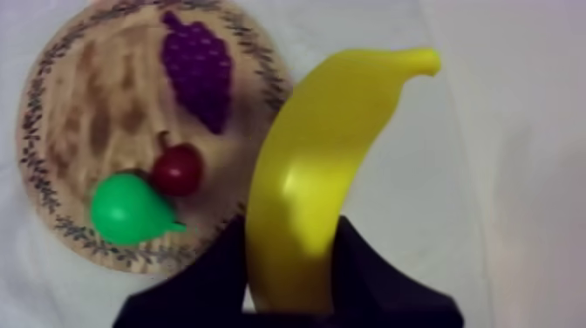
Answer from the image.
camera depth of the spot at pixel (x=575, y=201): 0.283 meters.
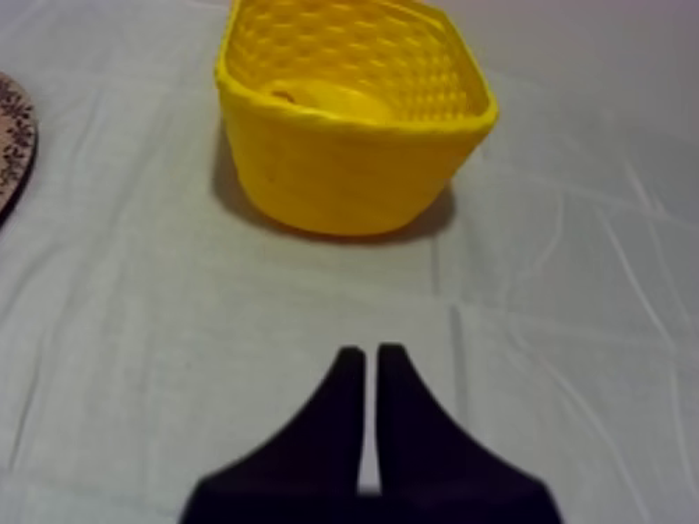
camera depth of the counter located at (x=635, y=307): 0.391 meters.
